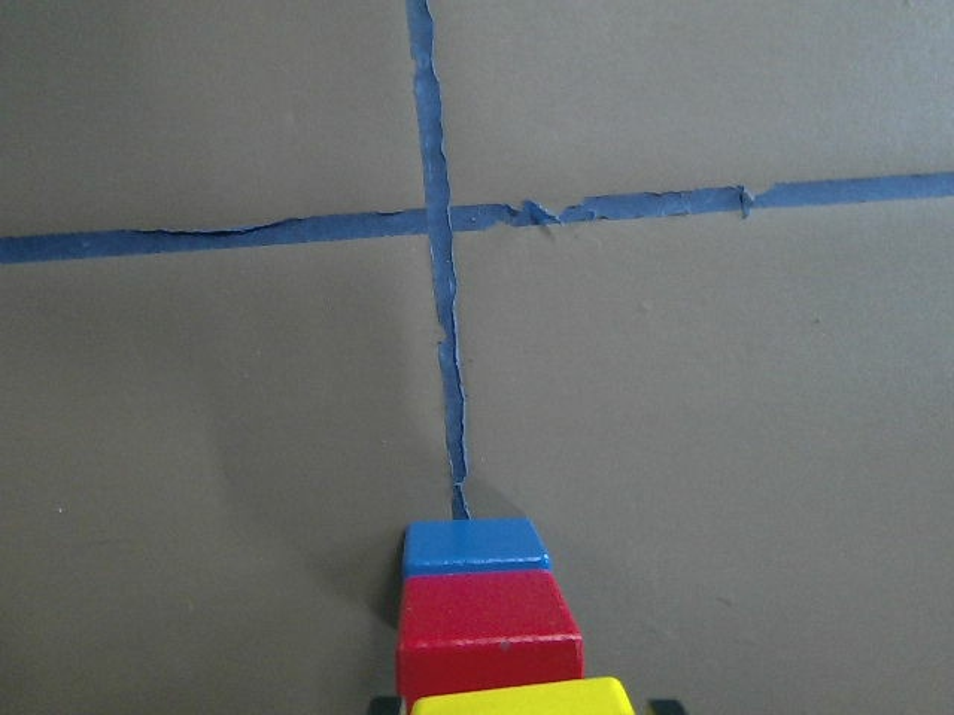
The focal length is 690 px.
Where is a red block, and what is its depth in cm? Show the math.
Position in the image: (479, 632)
Opposite edges: (398, 646), (570, 612)
Size in pixels = √((570 - 398)² + (646 - 612)²) = 175 px
Physical size ≈ 5.1 cm
Depth = focal length × physical size / size in pixels = 690 × 5.1 / 175 = 20.1 cm
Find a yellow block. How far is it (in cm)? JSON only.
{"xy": [604, 693], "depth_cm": 16.2}
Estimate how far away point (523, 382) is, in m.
0.280
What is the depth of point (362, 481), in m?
0.277
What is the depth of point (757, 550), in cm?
29.1
